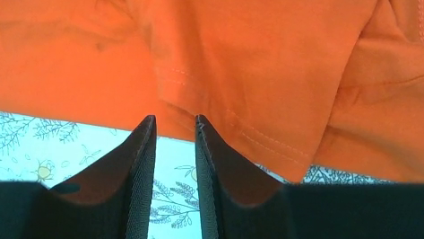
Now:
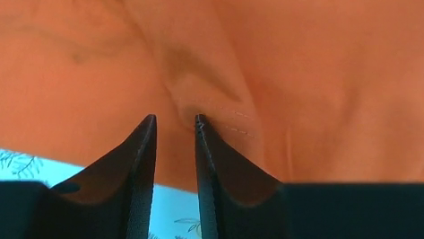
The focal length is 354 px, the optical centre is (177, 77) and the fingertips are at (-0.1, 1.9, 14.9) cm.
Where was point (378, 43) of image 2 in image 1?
[295, 4]
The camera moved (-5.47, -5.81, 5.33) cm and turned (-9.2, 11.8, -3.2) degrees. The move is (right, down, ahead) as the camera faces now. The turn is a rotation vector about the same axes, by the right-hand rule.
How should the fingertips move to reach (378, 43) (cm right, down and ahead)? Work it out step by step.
Match in image 1: (295, 4)
Lens distortion: small
Corrected for the turn = (295, 4) rotated by (9.2, -11.8, 3.2) degrees = (227, -48)
Parallax in x = 227 − 378 = -151 px
Pixels from centre = 227 − 177 = 50 px
Depth = (focal length × move right − pixels from centre × move ahead) / parallax = (354 × (-5.47) − 50 × 5.33) / (-151) = (-1936.38 − 266.5) / (-151) = -2202.88 / (-151) = 14.6 cm
Right of the camera = (x − centre x) × depth / focal length = (378 − 177) × 14.6 / 354 = 8.3 cm
Down from the camera = (y − centre y) × depth / focal length = (43 − 77) × 14.6 / 354 = -1.4 cm
From the fingertips = (right, down, depth) − fingertips = (8.3, -1.4, 14.6) − (-0.1, 1.9, 14.9) = (8.4, -3.3, -0.3) cm
Would closing now pinch that exact spot? no
